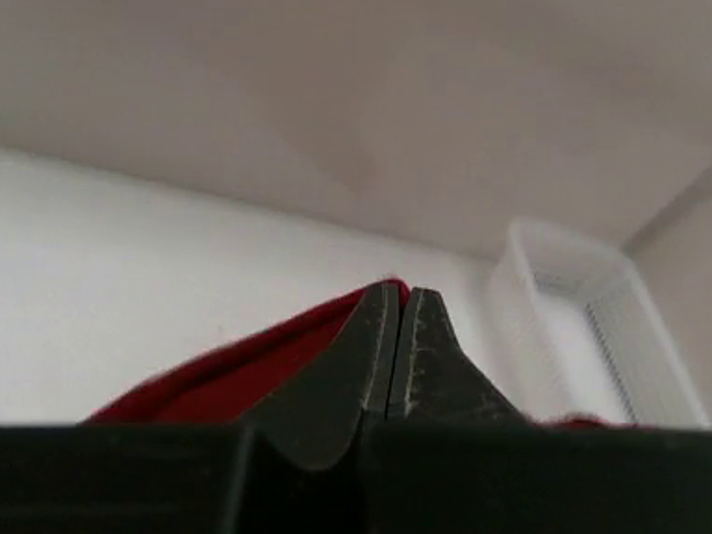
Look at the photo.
Taking 0.8 metres as the threshold, is point (x=685, y=314) beyond it from the camera?
Yep
Taking 0.67 metres as the threshold, is point (x=677, y=206) beyond it from the camera?
Yep
Taking 0.4 metres as the threshold, is point (x=112, y=80) beyond it from the camera?
Yep
